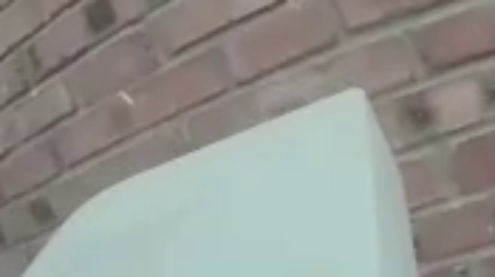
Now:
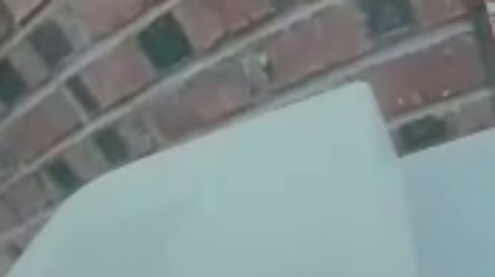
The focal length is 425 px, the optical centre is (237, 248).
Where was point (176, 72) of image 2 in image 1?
out of view
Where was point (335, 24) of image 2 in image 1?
out of view
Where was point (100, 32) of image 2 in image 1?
out of view
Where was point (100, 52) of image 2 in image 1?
out of view
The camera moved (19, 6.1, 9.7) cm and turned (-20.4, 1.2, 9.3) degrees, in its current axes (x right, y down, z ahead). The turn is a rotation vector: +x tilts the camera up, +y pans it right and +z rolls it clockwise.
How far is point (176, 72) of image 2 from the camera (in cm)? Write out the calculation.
In image 1: out of view, so can't triangulate
Estimated depth ≈ 36.5 cm
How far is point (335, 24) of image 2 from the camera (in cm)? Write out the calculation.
In image 1: out of view, so can't triangulate
Estimated depth ≈ 31.1 cm
